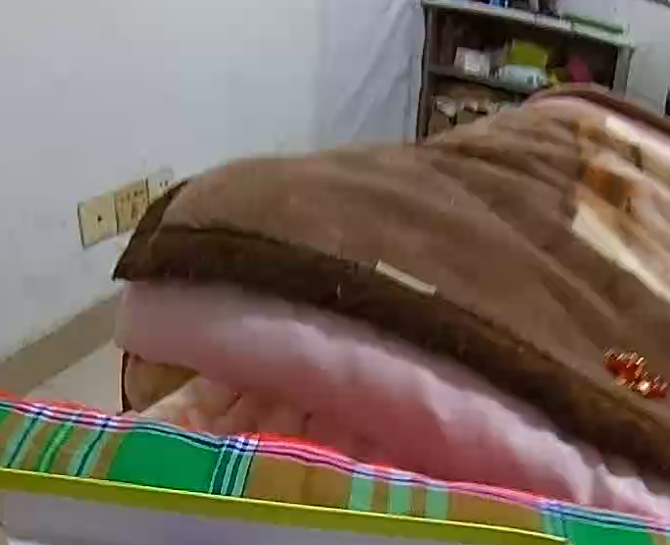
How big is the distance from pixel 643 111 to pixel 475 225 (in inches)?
49.04

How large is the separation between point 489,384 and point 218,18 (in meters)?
1.13

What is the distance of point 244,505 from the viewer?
19.0 cm

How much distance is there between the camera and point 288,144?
5.242 feet

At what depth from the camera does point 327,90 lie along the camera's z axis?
168.1cm

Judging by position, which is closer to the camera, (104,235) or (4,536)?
(4,536)

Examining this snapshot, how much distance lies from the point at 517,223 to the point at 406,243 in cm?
13.9

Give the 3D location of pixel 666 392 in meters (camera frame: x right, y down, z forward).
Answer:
(0.243, 0.071, 0.388)

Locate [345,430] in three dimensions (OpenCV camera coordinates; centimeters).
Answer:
(0.7, 9.5, 35.9)

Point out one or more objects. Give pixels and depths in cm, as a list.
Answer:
- brown blanket (504, 264): 42.9 cm
- pink quilt (357, 382): 35.0 cm

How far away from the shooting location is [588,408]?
1.089 feet

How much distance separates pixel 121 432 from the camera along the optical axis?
0.25m

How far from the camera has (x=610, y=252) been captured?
52.4cm

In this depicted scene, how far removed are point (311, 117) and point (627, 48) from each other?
49.51 inches

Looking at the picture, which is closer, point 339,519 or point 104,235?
point 339,519

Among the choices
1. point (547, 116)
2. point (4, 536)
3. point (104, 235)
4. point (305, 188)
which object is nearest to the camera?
point (4, 536)

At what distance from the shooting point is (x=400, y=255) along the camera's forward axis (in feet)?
1.30

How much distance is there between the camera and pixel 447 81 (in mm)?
2190
